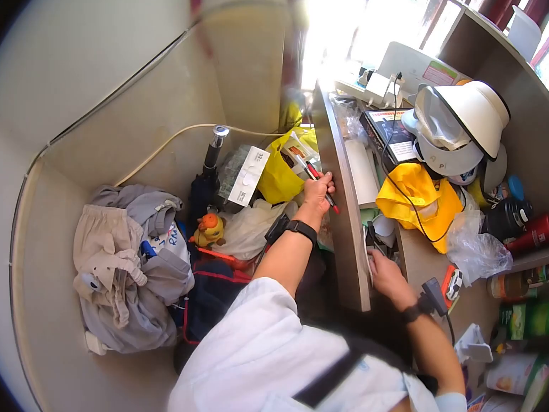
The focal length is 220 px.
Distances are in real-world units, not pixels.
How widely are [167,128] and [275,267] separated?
42.8 cm

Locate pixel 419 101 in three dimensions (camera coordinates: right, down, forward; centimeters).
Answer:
(33.1, -24.7, 38.2)

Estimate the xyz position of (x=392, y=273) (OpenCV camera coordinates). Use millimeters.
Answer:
(216, 125, 346)

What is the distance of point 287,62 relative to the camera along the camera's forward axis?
0.59 metres

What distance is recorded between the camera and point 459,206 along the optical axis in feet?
1.23

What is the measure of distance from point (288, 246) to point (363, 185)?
241mm

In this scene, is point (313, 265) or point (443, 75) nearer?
point (443, 75)

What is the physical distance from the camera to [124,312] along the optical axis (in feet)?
1.06

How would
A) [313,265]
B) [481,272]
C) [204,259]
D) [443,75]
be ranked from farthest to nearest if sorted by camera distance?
1. [313,265]
2. [204,259]
3. [443,75]
4. [481,272]

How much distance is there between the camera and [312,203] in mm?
444

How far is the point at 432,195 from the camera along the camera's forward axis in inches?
15.28

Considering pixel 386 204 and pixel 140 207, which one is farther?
pixel 140 207

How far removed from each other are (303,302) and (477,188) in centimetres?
86.8

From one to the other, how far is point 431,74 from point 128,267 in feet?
2.90

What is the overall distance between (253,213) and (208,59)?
0.56 m

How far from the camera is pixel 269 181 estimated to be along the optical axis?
2.486 feet

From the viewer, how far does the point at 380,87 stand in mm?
457

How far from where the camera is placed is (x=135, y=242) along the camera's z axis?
394 mm

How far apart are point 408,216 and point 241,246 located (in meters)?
0.64

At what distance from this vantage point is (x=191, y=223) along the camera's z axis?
31.78 inches

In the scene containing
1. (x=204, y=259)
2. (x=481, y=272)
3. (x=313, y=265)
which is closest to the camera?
(x=481, y=272)

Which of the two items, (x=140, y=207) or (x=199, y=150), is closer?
(x=140, y=207)

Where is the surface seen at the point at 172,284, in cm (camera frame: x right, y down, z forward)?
(-22.1, 16.6, 41.3)
